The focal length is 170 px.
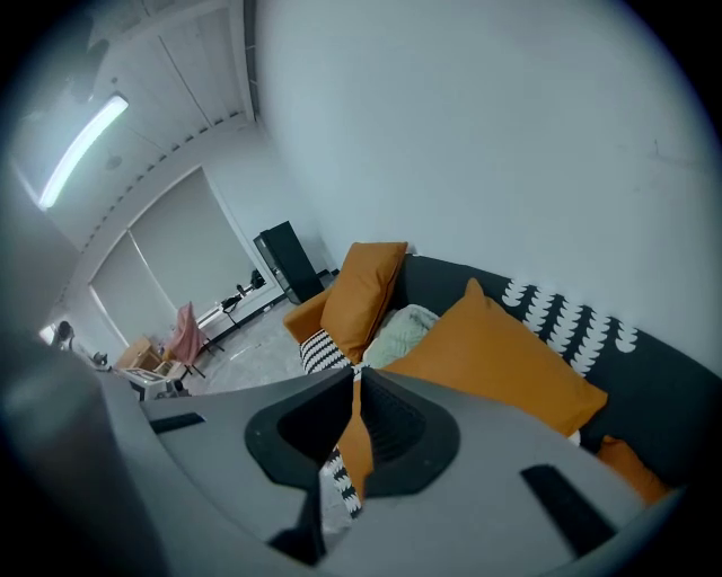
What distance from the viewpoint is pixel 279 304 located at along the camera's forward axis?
263.4 centimetres

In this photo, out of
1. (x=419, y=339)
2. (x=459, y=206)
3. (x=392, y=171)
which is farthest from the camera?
(x=392, y=171)

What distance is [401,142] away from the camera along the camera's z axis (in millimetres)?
421

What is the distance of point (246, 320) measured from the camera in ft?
8.46

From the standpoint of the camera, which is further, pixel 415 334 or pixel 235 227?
pixel 235 227

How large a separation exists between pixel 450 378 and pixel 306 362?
73.5 centimetres

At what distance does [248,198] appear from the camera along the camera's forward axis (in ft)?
6.73

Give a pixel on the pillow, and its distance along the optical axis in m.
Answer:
(498, 362), 0.232 m

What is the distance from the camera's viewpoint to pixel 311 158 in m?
1.06

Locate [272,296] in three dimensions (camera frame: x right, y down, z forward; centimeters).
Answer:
(-145.7, 13.3, 266.1)

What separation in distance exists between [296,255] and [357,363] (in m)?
1.75

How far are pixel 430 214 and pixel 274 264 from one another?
192.0 cm

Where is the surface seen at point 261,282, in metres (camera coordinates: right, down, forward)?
(-1.616, -0.110, 2.568)

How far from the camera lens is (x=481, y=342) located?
0.27 m

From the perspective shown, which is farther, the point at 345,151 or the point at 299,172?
the point at 299,172

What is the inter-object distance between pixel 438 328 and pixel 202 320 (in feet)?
11.89

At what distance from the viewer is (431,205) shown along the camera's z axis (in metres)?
0.47

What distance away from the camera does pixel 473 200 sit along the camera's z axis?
346 mm
